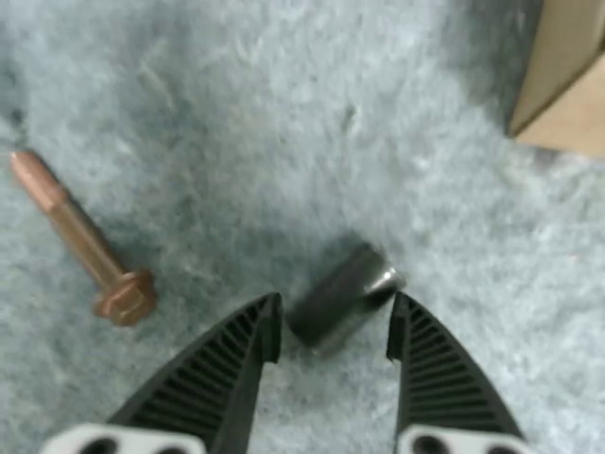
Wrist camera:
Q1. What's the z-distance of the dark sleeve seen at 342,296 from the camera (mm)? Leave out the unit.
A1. 122

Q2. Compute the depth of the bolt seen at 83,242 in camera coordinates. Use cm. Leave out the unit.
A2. 14.0

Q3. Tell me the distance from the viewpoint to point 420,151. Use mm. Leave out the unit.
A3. 133

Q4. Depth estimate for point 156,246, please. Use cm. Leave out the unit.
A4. 14.1

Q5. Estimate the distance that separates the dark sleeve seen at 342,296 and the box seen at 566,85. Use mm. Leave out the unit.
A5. 75

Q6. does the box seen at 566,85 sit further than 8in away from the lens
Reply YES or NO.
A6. NO

